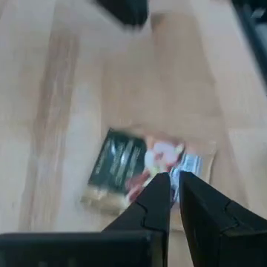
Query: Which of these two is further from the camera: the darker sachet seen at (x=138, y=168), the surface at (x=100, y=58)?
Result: the surface at (x=100, y=58)
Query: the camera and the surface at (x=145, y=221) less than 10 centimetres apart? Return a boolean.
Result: true
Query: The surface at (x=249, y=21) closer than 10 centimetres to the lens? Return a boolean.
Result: false
